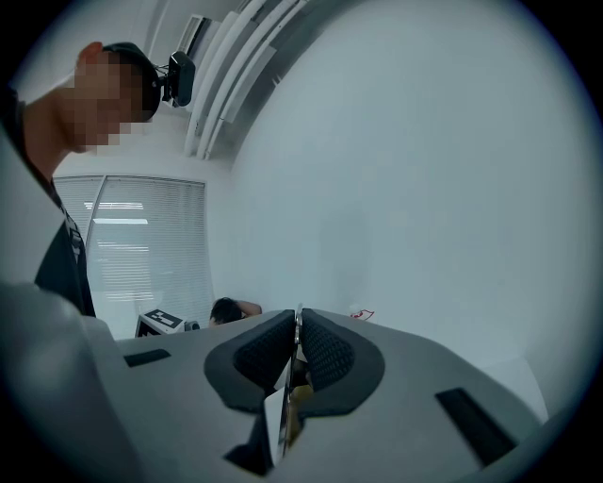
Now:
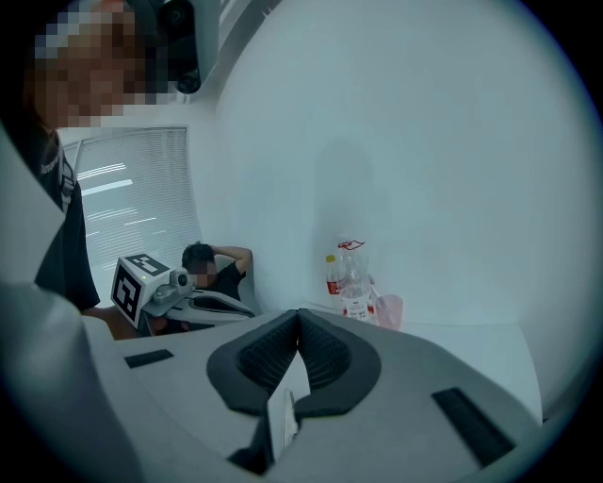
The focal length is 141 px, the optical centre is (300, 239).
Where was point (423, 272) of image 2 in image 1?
[417, 181]
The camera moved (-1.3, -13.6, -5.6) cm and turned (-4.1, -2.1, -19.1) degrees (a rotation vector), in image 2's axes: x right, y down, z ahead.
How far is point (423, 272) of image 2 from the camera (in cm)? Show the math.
In image 1: (417, 181)
Lens distortion: too large to triangulate
Depth by eye ≈ 29.2 cm
